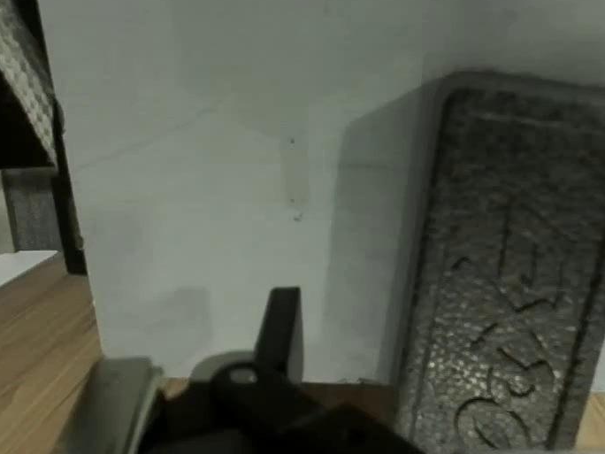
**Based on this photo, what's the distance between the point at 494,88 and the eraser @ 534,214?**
3.3 cm

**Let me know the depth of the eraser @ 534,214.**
15.9 cm

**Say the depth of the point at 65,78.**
20.3 cm

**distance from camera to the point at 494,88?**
15.5 cm

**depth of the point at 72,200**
22.0 cm

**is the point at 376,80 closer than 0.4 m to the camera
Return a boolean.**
true

